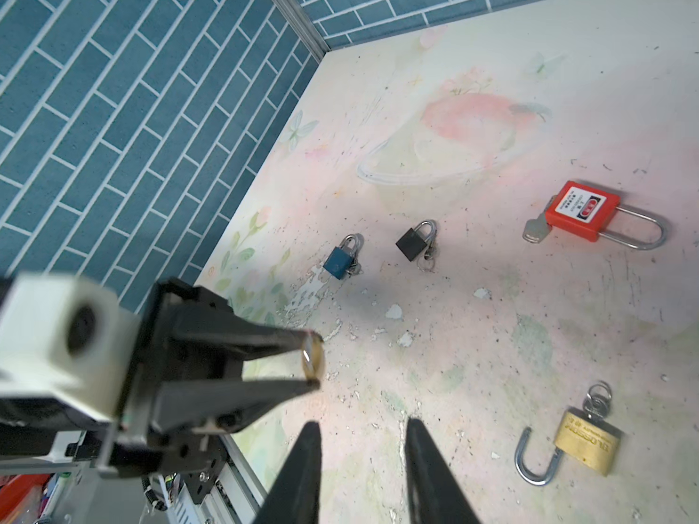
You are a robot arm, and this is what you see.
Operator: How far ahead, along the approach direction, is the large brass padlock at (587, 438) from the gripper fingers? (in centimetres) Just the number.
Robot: 8.9
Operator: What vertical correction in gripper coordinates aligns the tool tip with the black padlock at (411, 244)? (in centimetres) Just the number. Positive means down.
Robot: 7.8
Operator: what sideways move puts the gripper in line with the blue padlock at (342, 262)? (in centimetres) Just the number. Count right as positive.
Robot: -1.7
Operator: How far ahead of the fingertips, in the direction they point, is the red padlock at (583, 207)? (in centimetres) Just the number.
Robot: 21.2
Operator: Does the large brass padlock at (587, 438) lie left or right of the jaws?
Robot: right
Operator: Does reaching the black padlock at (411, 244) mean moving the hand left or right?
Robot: right
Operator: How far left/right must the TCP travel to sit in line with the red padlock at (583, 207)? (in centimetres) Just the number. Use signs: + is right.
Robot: 20.8
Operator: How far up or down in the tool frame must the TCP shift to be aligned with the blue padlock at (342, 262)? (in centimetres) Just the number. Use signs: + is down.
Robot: 12.0
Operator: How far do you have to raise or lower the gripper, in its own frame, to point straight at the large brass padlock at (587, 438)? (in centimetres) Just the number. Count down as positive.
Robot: 13.1
